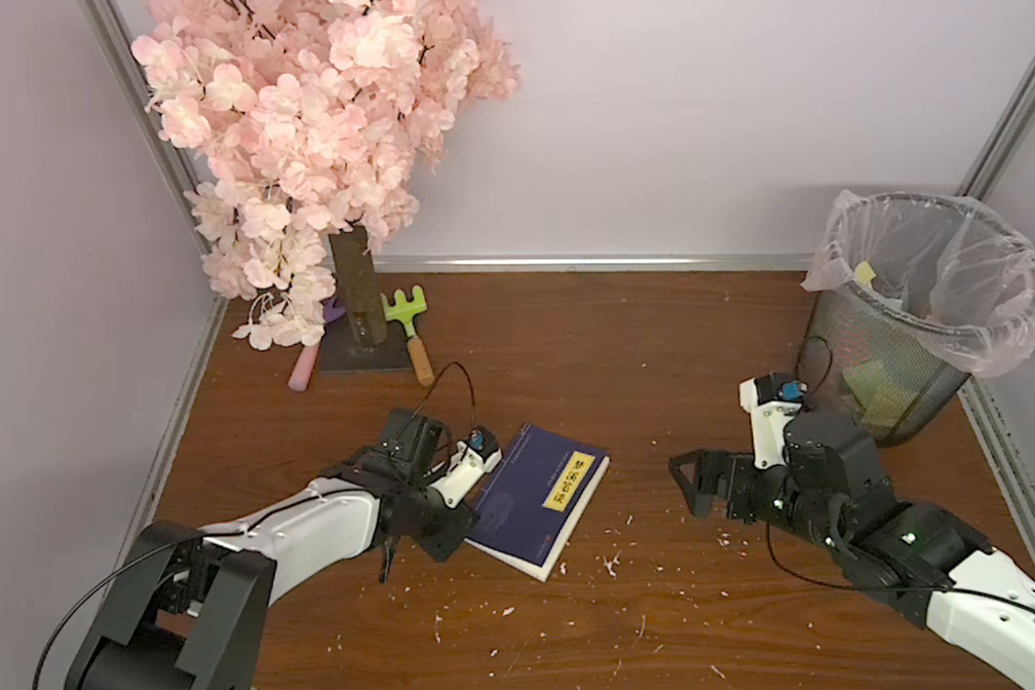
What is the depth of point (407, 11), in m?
0.58
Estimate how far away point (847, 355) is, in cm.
91.9
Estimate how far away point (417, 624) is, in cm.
86.8
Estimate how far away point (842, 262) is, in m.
0.86
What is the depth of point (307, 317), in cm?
77.2
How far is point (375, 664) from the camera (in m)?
0.84
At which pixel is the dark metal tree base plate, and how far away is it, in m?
(348, 344), 1.131 m
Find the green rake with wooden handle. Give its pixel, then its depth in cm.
(403, 308), 116.4 cm
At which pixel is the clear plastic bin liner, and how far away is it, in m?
(964, 282), 0.936 m
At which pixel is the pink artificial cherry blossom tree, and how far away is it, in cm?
(331, 39), 62.7 cm
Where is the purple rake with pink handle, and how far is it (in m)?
(301, 375), 1.081 m
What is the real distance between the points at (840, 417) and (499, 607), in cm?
47.0
